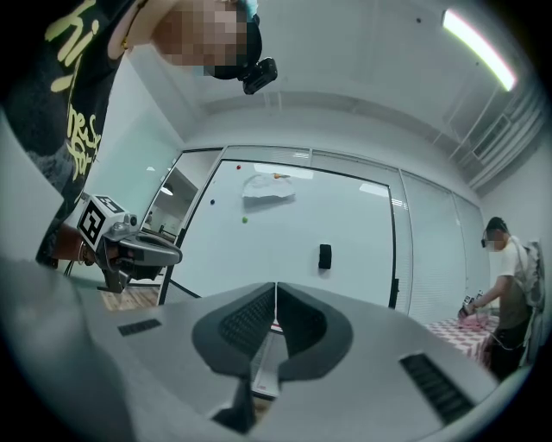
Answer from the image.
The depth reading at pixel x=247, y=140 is 54.6 inches.
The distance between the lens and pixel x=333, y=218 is 24.3 inches.
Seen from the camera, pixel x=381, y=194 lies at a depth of 25.6 inches.
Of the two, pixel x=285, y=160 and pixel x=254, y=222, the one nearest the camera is pixel x=254, y=222.
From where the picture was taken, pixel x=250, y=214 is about 25.4 inches away.
